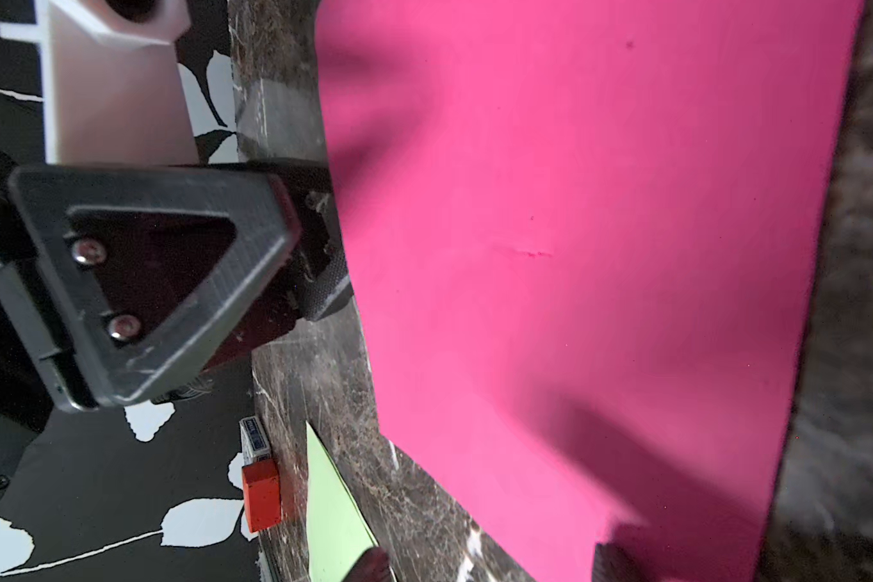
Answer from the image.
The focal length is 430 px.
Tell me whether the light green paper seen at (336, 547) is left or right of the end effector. left
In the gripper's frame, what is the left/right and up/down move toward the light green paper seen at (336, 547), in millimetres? left by 96 and down by 157
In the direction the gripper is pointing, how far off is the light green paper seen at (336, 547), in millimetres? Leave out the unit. 120
